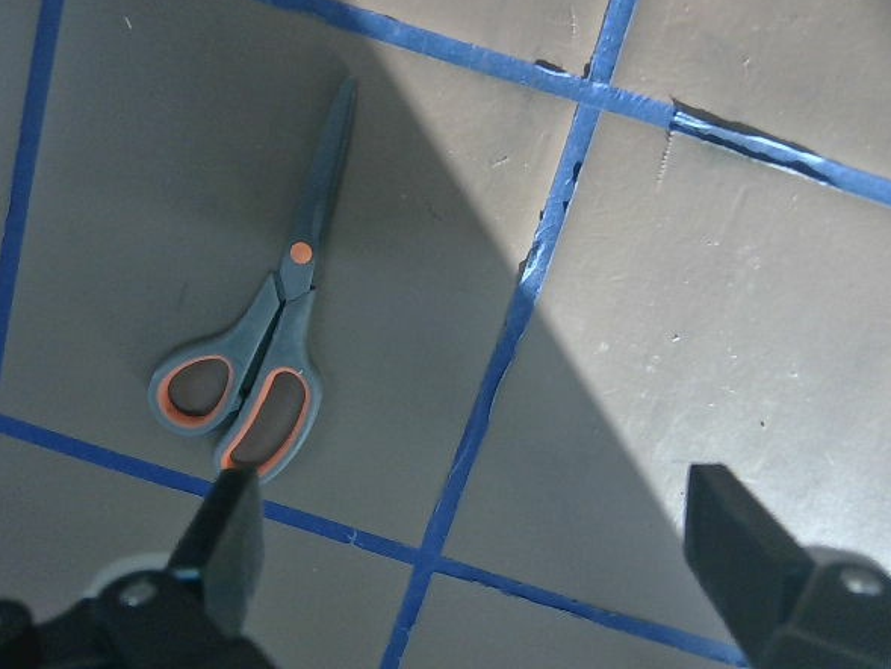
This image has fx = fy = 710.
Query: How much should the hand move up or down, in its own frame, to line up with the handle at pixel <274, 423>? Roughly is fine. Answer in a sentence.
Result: The TCP, moving up or down in the gripper's frame to center on the handle at pixel <274, 423>, needs to go 0.06 m down.
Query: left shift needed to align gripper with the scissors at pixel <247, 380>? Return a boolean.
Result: true
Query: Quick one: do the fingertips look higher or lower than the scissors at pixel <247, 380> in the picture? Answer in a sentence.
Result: The fingertips are lower in the picture.
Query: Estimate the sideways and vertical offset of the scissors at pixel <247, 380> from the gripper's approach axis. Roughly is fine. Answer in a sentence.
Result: The gripper should go 0.10 m left and 0.03 m down.
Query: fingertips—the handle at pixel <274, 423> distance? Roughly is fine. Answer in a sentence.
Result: I estimate 0.20 m.
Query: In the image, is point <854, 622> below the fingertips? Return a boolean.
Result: True.
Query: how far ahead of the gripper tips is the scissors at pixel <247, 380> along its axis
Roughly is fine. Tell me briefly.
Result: Something like 0.17 m.
